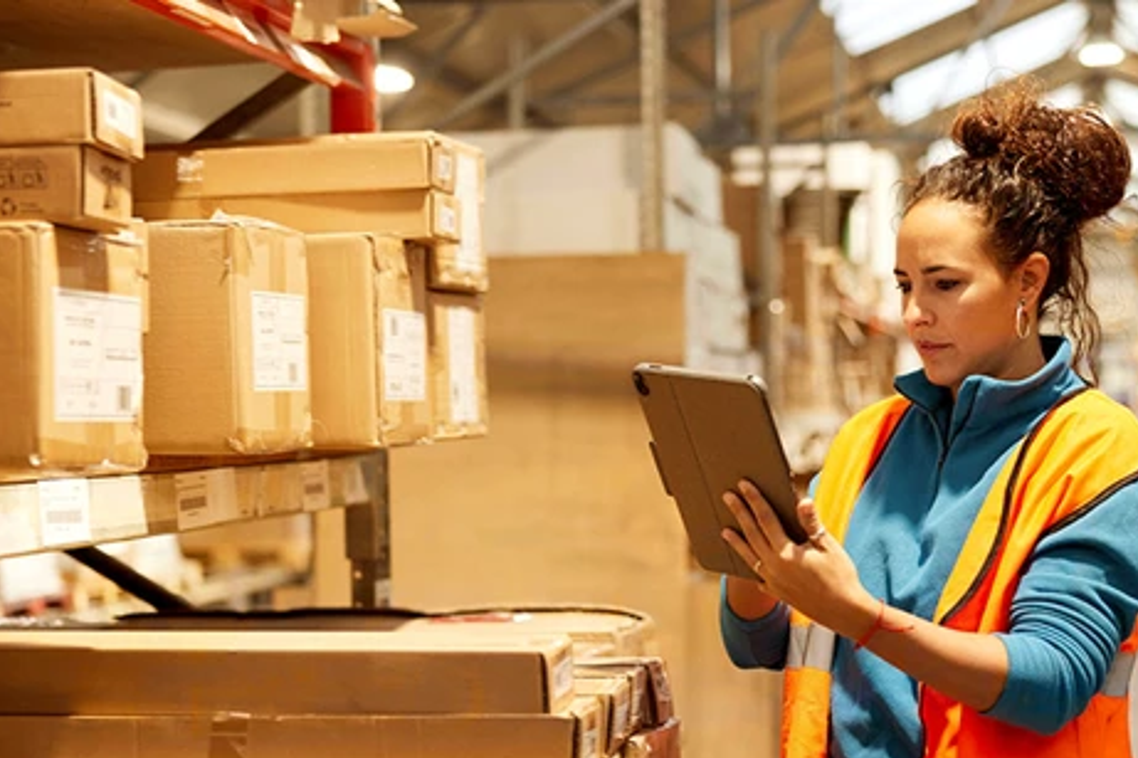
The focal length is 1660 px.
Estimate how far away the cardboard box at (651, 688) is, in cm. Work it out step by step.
Endpoints: (576, 670), (666, 670)
True span ≈ 10.1 cm
Span in the image = 666 − 576 = 90 px
Depth = focal length × true span ÷ span in the image = 1660 × 10.1 ÷ 90 = 186.3 cm
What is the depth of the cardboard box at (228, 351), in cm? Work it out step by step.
Endpoints: (228, 219), (228, 458)
True span ≈ 25.7 cm
Span in the image = 458 − 219 = 239 px
Depth = focal length × true span ÷ span in the image = 1660 × 25.7 ÷ 239 = 178.5 cm
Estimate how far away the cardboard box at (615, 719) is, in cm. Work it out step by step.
Endpoints: (607, 674), (607, 755)
True span ≈ 8.4 cm
Span in the image = 755 − 674 = 81 px
Depth = focal length × true span ÷ span in the image = 1660 × 8.4 ÷ 81 = 172.1 cm
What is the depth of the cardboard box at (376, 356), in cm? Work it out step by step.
Endpoints: (359, 233), (368, 450)
True span ≈ 26.2 cm
Span in the image = √((368 − 359)² + (450 − 233)²) = 217 px
Depth = focal length × true span ÷ span in the image = 1660 × 26.2 ÷ 217 = 200.4 cm
